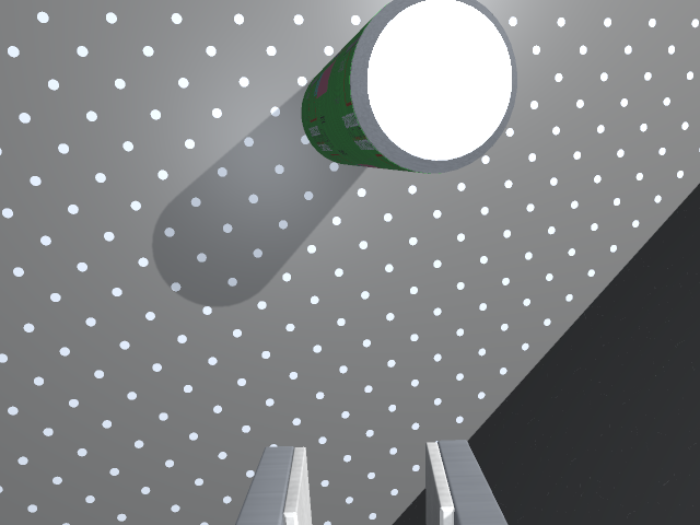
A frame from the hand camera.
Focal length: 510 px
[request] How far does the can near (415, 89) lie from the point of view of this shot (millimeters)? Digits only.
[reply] 148
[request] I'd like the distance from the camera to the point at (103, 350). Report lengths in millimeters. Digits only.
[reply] 277
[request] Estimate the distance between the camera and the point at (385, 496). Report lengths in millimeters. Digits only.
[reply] 333
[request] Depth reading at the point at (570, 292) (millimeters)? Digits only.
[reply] 330
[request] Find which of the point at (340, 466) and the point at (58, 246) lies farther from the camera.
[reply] point at (340, 466)
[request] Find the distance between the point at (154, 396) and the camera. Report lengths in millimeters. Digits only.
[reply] 288
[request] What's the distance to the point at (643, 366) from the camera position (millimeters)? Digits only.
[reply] 648
